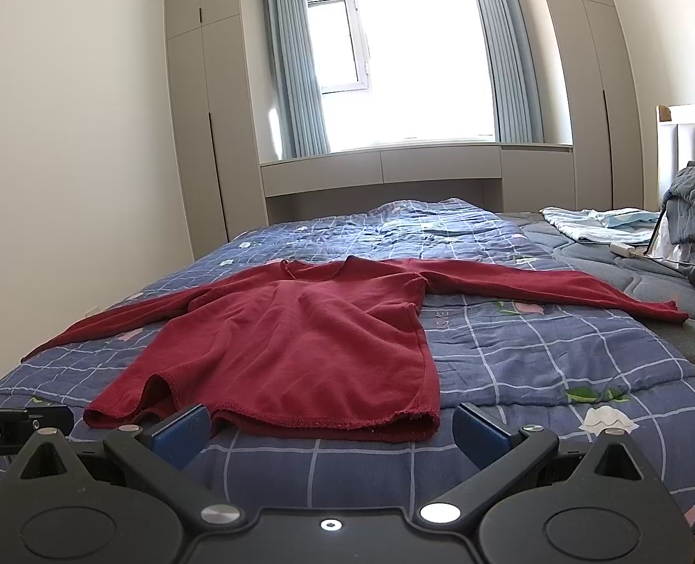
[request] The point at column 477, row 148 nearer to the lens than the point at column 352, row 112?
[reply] Yes
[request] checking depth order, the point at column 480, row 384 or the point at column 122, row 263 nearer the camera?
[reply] The point at column 480, row 384
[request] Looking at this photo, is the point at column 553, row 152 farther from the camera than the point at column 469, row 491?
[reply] Yes
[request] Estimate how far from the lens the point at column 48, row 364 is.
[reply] ~0.43 m
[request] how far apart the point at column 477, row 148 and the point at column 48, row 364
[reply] ~2.07 m
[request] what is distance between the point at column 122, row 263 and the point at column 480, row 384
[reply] ~1.79 m
